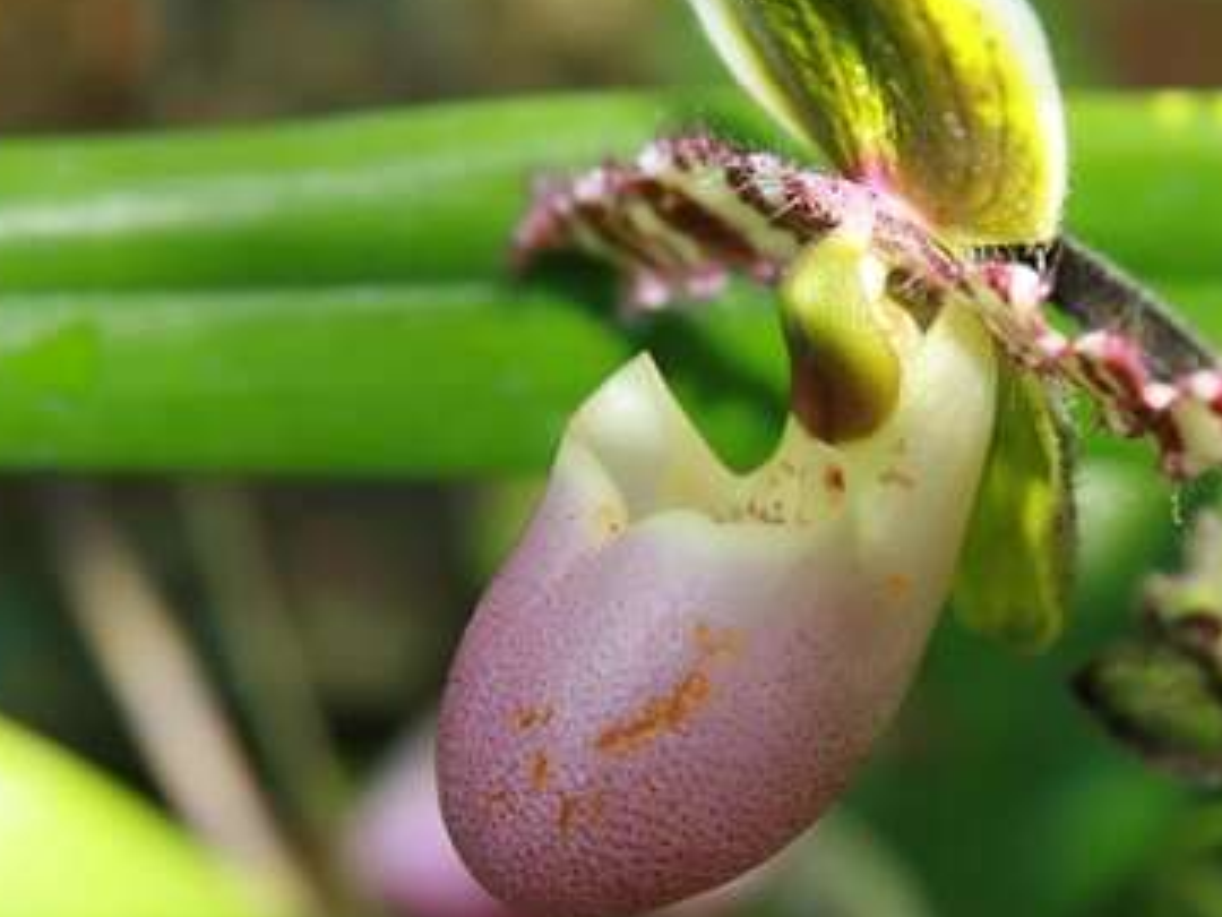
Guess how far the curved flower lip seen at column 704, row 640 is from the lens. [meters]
It's roughly 0.217 meters from the lens.
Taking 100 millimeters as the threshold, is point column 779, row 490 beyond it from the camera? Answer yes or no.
Yes.
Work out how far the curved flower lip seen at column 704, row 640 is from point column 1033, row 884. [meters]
Just about 0.103 meters.
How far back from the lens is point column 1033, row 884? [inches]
Maybe 12.4 inches.
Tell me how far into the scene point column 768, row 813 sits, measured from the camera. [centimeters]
I'd say 22.1 centimeters.
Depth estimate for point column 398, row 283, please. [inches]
I'd estimate 10.3 inches.
